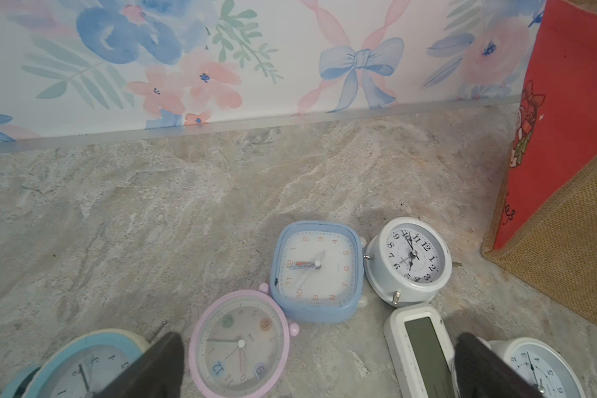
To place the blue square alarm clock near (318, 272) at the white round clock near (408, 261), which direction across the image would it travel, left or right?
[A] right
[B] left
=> [A] right
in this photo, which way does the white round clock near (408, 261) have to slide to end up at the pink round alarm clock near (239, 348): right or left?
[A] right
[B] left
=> [B] left
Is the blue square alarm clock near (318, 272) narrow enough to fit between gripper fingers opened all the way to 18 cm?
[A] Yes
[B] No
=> [A] Yes
